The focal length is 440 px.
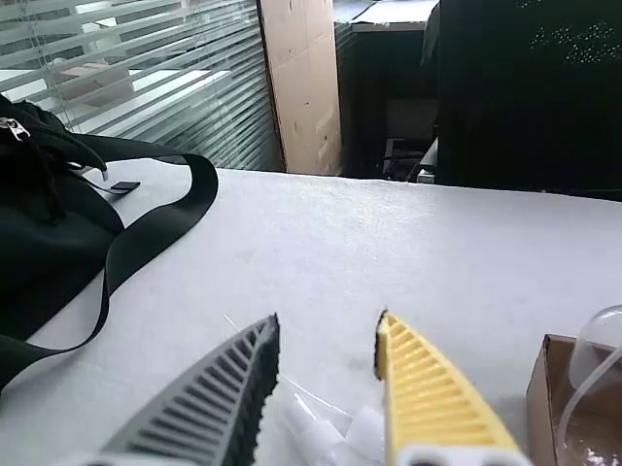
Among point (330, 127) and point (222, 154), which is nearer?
point (222, 154)

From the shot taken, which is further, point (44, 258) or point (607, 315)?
point (44, 258)

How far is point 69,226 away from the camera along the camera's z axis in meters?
0.384

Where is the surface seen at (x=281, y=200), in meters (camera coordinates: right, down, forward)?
(-0.032, -0.037, 0.476)

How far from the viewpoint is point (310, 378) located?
28.3 cm

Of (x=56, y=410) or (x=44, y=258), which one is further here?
(x=44, y=258)

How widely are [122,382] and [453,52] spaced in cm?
50.0

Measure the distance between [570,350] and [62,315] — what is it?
35.8 centimetres

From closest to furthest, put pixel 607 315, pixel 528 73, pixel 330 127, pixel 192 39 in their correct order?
pixel 607 315 → pixel 528 73 → pixel 192 39 → pixel 330 127

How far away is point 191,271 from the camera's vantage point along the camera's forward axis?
38.8cm

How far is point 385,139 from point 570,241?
1.553m

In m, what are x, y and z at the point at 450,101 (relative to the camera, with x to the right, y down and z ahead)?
(0.183, -0.175, 0.576)

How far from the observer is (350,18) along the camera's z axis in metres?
1.522

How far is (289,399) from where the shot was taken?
0.893ft

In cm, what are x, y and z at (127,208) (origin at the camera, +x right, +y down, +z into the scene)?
(-20.6, -3.0, 49.4)

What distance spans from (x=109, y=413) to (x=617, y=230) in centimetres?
41.6

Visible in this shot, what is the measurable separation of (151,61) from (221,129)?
0.702 ft

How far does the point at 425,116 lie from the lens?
5.842 feet

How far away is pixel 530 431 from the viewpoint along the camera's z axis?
233 mm

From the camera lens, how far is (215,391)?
93 millimetres

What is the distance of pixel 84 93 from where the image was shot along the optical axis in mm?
606

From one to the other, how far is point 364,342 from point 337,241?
0.402ft

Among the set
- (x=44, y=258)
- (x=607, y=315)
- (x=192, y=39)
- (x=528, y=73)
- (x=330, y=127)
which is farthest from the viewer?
(x=330, y=127)
